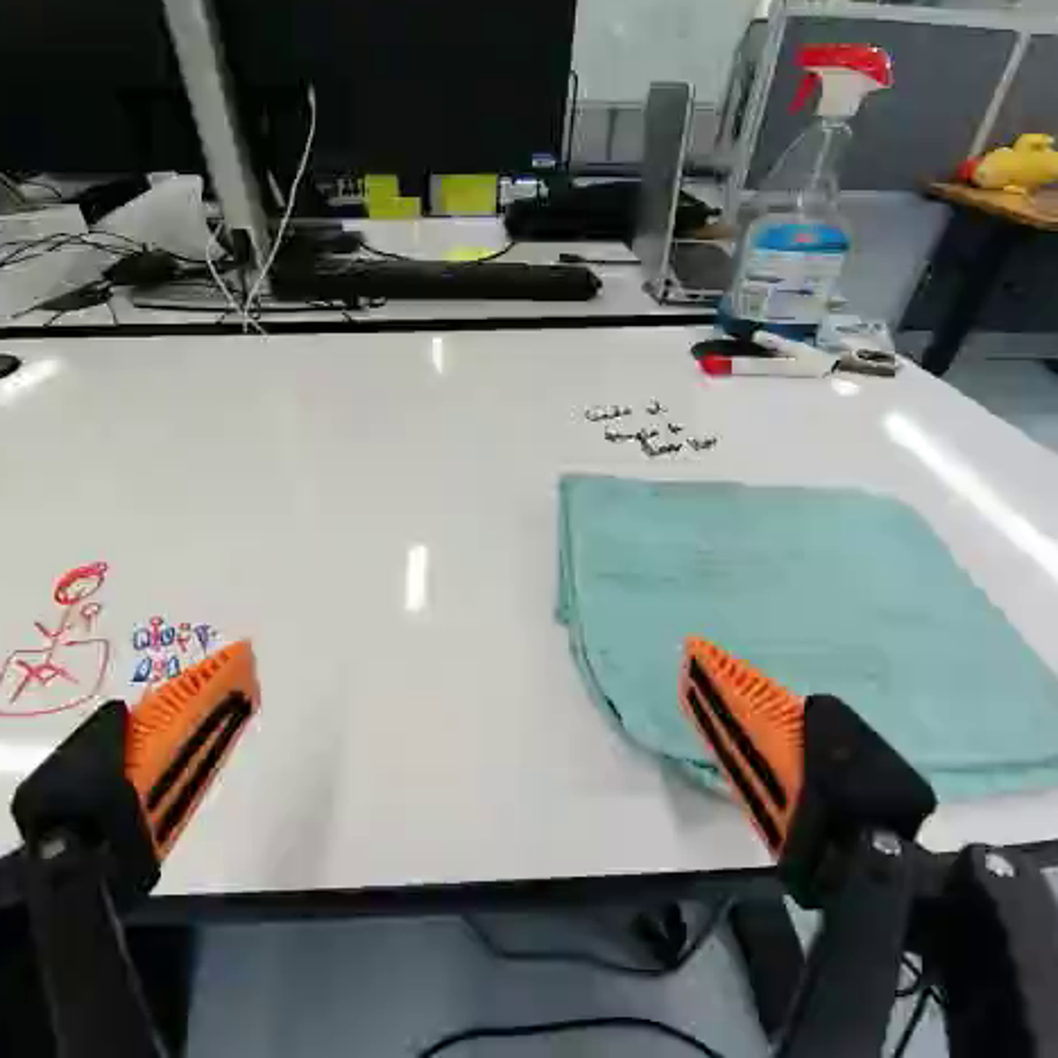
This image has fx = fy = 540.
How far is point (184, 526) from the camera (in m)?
0.375
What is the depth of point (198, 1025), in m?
0.583
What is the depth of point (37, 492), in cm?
40.9
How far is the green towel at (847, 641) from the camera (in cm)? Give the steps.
True size ≈ 25.0 cm
Edge pixels: (569, 627), (1031, 651)
Apparent size = √((1031 - 569)² + (651 - 627)²) = 463 px
Distance = focal length · true size / apparent size = 540 · 25.0 / 463 = 29.2 cm
